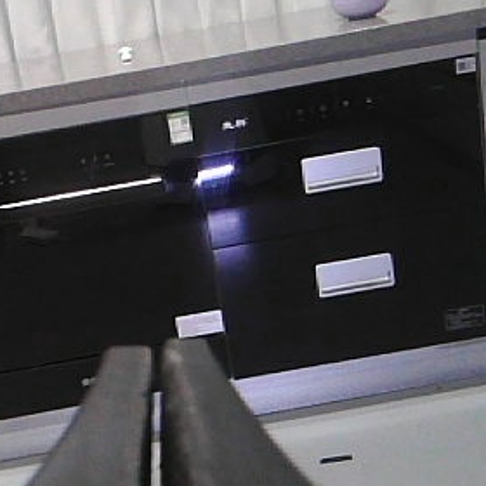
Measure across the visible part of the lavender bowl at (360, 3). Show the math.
Physical span ~ 10.9 cm
Edge pixels: (334, 7), (387, 0)
Span in pixels = sqrt((387 - 334)**2 + (7 - 0)**2) = 53 px
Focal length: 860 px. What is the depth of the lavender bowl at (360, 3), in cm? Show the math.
Depth = focal length * physical span / span in pixels = 860 * 10.9 / 53 = 176.9 cm
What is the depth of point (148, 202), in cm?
175.1
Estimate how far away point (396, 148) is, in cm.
174.7
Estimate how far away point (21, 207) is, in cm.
174.1
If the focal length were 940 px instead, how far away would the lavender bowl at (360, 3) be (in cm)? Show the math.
Depth = focal length * physical span / span in pixels = 940 * 10.9 / 53 = 193.3 cm
